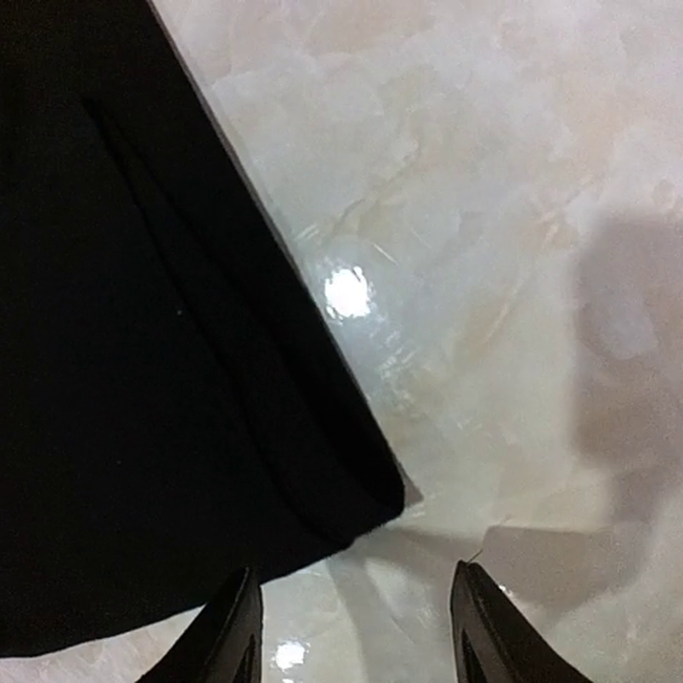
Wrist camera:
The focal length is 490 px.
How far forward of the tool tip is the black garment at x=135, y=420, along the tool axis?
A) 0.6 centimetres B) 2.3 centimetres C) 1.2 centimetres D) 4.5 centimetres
D)
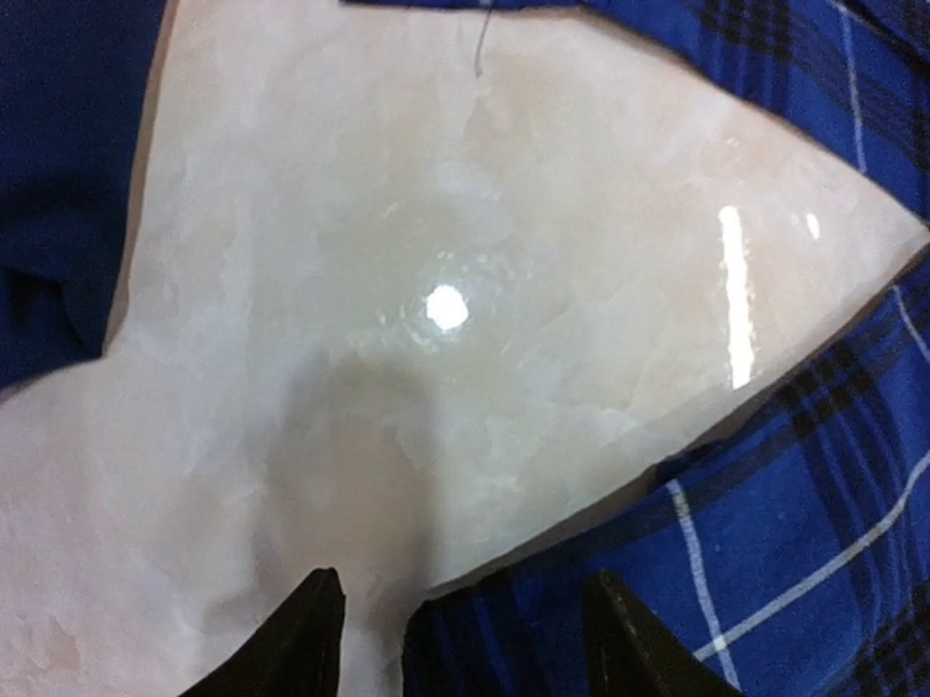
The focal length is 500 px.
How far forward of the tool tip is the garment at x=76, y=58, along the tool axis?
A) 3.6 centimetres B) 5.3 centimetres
A)
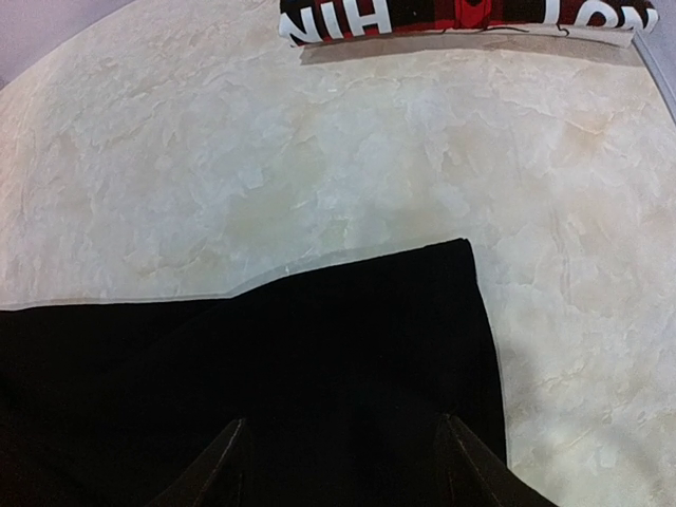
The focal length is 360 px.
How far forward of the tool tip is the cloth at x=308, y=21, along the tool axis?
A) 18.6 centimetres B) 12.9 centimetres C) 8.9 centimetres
A)
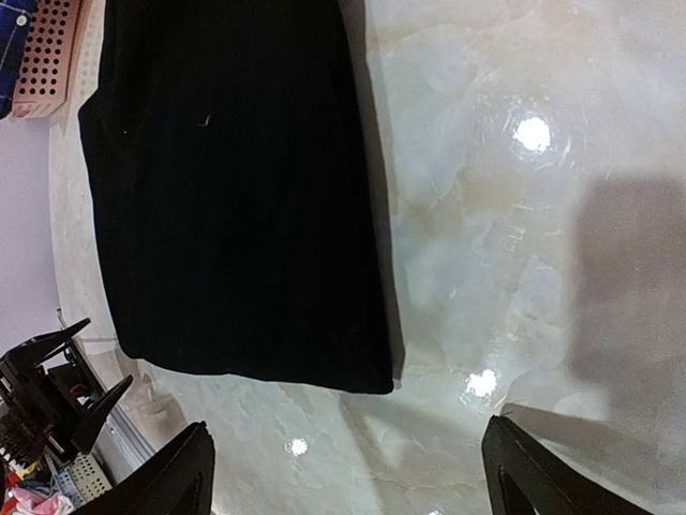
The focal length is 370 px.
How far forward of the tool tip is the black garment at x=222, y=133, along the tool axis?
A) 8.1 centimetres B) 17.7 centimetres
A)
